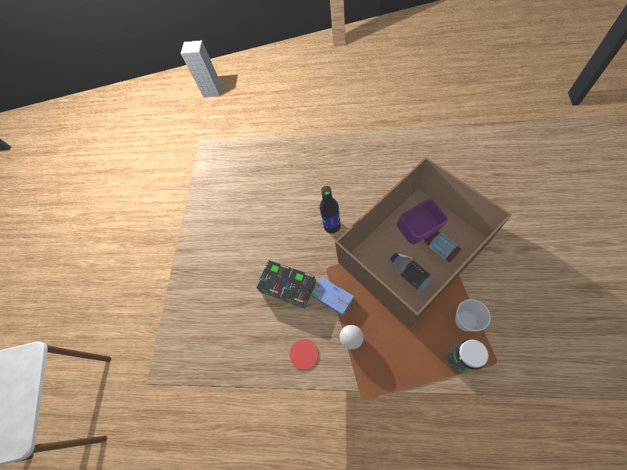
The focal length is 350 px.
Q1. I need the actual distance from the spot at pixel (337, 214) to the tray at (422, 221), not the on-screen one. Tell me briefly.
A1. ~26.9 centimeters

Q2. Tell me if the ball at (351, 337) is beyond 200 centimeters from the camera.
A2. no

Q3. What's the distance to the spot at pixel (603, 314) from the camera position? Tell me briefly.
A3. I'd say 100.6 centimeters.

